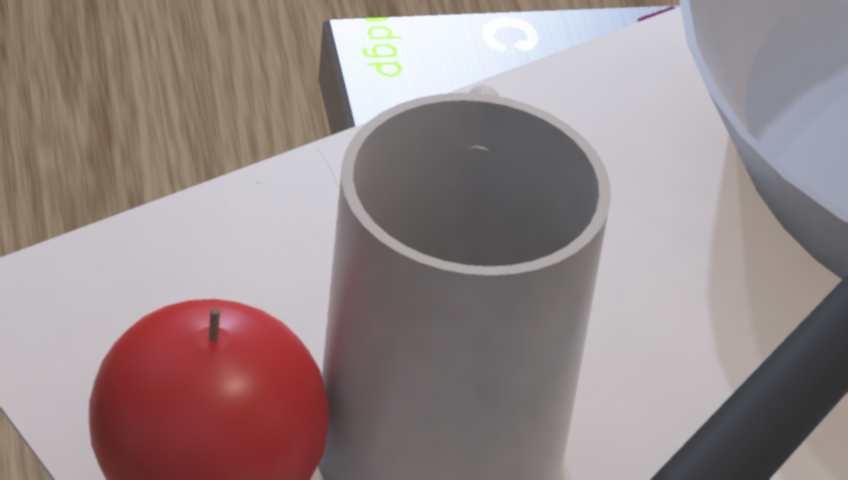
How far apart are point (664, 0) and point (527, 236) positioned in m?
1.433

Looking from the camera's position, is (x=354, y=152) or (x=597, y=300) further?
(x=597, y=300)

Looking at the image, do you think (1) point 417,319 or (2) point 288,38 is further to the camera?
(2) point 288,38

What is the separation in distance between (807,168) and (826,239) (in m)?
0.055

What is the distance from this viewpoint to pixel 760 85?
937mm

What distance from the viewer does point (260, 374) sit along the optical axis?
75.3 cm

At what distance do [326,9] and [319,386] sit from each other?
141.0 centimetres

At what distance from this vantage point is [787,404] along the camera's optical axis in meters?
0.755

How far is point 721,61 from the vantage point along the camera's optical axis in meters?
0.916

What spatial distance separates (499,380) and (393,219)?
0.212ft

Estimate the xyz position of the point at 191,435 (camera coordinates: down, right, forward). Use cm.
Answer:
(4.9, -5.9, 74.5)

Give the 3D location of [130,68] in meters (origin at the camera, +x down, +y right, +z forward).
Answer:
(-0.122, -0.209, 2.095)

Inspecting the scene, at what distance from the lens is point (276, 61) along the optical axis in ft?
6.938

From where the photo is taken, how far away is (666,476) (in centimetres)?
72.1

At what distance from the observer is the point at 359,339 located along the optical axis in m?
0.753

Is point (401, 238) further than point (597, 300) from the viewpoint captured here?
No

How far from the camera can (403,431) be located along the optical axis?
76.2 centimetres
